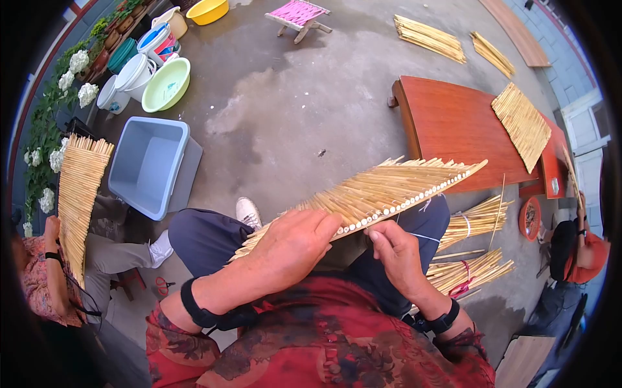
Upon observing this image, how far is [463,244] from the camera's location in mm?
700

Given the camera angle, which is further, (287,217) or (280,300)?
(280,300)

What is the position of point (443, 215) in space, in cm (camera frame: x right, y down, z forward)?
(25.5, 4.5, 32.3)

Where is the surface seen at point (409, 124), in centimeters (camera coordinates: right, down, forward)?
(34.6, -23.7, 61.2)

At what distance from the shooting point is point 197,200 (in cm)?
77.7

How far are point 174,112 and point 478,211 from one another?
5.136ft

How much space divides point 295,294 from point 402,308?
0.791ft

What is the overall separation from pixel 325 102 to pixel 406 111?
34.8cm

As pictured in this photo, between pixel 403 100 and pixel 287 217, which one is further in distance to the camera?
pixel 403 100

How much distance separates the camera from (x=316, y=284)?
34.5 cm

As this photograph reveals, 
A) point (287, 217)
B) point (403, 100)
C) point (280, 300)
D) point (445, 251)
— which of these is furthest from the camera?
point (445, 251)

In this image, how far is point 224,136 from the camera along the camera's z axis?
804mm

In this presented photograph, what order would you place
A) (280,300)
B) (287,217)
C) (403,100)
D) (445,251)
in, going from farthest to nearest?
(445,251) > (403,100) > (280,300) > (287,217)

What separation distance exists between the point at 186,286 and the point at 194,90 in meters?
1.049

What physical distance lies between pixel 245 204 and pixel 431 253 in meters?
0.634

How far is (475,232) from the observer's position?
24.50 inches

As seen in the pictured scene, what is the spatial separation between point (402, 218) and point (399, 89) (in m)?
0.542

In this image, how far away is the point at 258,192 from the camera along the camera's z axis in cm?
78.0

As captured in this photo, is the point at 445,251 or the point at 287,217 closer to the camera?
the point at 287,217

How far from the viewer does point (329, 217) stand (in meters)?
0.235

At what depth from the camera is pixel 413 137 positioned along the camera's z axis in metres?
0.608

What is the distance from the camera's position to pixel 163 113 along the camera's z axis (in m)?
0.835

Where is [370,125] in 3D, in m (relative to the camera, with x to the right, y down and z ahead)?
(0.250, -0.283, 0.786)
